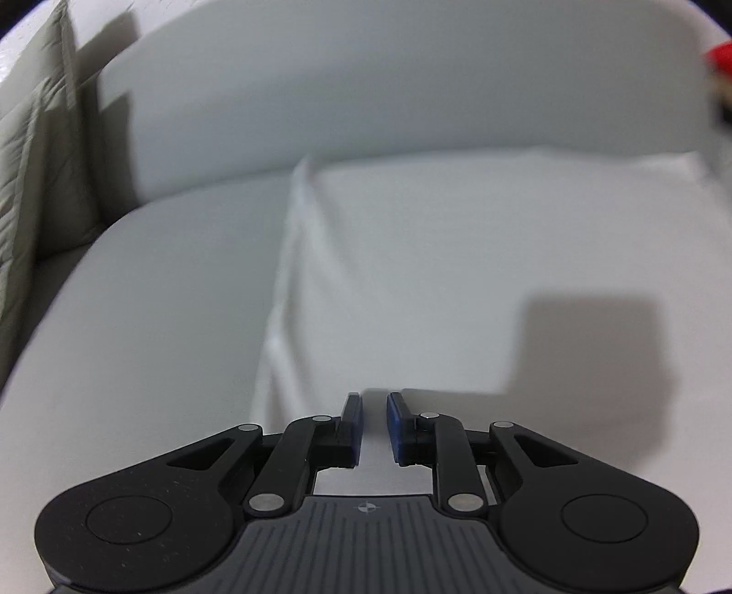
### does the white garment at [435, 274] exceed 10 centimeters in distance from the camera
Yes

### Where along the depth axis is the point at [407, 43], counting from the camera?
Approx. 26.5 centimeters

### What distance is the point at [588, 522] from the camera at?
Approx. 4.6 centimeters

### The point at [391, 304] farther than the point at [403, 374] by?
Approx. 3.2 centimeters

